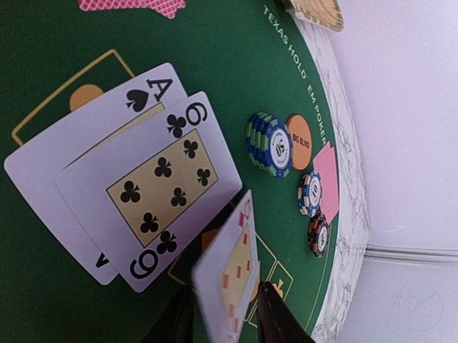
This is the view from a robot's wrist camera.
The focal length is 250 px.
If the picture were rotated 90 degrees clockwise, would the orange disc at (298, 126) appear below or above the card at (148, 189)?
Below
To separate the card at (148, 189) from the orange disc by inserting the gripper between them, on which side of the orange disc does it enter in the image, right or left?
Left
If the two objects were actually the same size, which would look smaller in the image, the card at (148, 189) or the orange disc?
The orange disc
